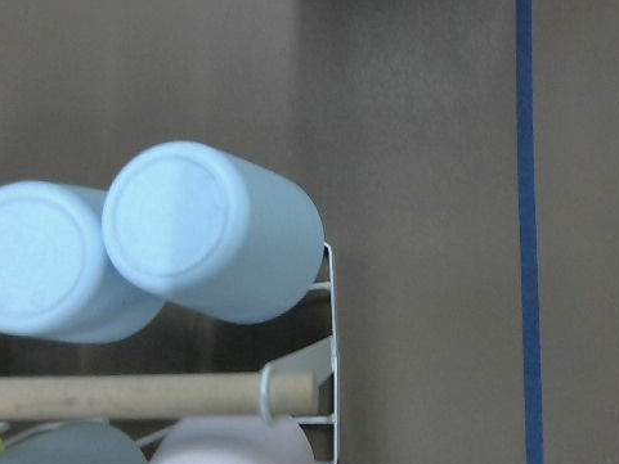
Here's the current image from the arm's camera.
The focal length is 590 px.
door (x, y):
not in this picture
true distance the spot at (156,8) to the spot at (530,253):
0.294 meters
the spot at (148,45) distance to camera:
0.406 meters
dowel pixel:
(116,393)
